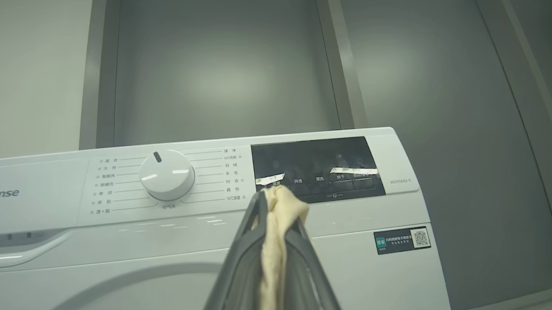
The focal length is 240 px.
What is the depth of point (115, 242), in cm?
22.0
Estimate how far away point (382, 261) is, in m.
0.249
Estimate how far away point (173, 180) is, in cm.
23.4
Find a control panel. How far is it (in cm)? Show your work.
Position in the image: (309, 168)
Edge pixels: (254, 176), (376, 166)
Size in pixels = √((376 − 254)² + (176 − 166)²) = 122 px
Real size ≈ 13.5 cm
Depth = focal length × real size ÷ size in pixels = 240 × 13.5 ÷ 122 = 26.6 cm
